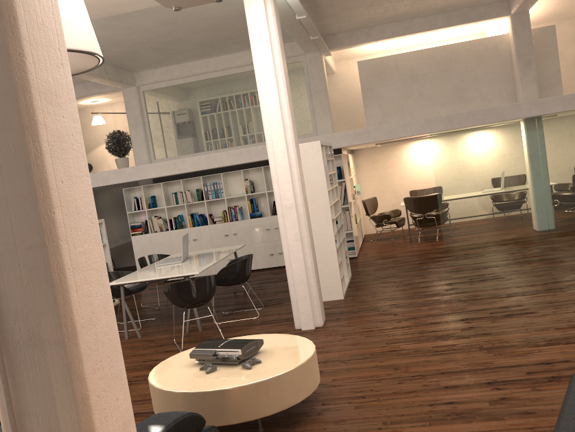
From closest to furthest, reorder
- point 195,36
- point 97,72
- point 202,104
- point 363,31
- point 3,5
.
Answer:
point 3,5 < point 195,36 < point 97,72 < point 363,31 < point 202,104

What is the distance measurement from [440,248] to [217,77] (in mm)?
6848

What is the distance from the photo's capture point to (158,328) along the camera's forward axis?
10.3 metres

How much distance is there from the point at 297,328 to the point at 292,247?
1197mm

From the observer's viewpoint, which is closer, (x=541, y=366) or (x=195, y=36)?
(x=541, y=366)

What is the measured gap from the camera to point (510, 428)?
4.79m

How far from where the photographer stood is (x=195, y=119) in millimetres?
15474

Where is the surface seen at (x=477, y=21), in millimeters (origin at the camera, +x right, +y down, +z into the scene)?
(4354, -4455, 14005)

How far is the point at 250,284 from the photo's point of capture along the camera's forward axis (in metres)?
13.1

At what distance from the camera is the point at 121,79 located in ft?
48.0

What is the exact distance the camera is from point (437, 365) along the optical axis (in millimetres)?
6438

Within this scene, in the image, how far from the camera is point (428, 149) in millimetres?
18239

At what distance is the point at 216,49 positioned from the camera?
46.7 feet

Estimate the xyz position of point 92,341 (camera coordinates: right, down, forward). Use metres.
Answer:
(-0.80, 0.52, 2.51)

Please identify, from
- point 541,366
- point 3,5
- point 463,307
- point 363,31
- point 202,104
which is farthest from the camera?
point 202,104

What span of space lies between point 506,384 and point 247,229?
9.76 m

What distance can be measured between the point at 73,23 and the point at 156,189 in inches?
397

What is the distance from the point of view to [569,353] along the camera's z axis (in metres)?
6.19

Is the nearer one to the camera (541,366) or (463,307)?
(541,366)

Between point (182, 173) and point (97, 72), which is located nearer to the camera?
point (97, 72)

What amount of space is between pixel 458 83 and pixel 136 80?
7958 mm

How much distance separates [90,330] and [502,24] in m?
14.8

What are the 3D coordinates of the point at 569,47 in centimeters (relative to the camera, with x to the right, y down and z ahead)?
(802, -477, 1732)
